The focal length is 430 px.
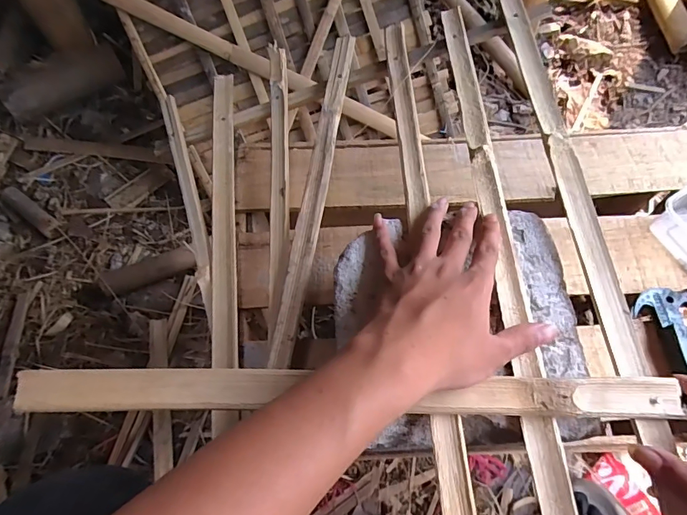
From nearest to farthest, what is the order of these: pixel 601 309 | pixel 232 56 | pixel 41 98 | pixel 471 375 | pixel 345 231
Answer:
pixel 471 375 → pixel 601 309 → pixel 345 231 → pixel 232 56 → pixel 41 98

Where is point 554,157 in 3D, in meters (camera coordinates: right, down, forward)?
(0.191, -0.090, 0.385)

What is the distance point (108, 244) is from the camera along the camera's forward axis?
861 mm

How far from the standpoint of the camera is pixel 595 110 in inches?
40.55

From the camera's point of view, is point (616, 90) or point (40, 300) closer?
point (40, 300)

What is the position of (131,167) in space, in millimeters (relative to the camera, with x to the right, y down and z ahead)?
(-468, -199, 944)

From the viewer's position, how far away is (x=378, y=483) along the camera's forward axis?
0.665 meters

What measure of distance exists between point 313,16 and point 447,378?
716mm

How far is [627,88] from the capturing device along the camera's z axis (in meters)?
1.057

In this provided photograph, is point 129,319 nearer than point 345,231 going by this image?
No

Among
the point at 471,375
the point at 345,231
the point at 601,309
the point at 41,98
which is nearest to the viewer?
the point at 471,375

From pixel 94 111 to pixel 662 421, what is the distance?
1182 millimetres

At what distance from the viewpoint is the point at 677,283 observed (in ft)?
1.486

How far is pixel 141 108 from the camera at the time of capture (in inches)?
39.96

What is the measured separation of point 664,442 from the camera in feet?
0.946

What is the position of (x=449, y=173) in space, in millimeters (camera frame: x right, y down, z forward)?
(129, -101, 517)

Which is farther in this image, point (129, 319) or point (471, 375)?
point (129, 319)

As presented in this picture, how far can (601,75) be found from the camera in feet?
3.425

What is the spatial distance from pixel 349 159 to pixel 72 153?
0.771 m

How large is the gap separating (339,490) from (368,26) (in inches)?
30.64

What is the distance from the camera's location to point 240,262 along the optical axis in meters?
0.471

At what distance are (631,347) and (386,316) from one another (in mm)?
189

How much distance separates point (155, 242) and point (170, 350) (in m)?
0.247
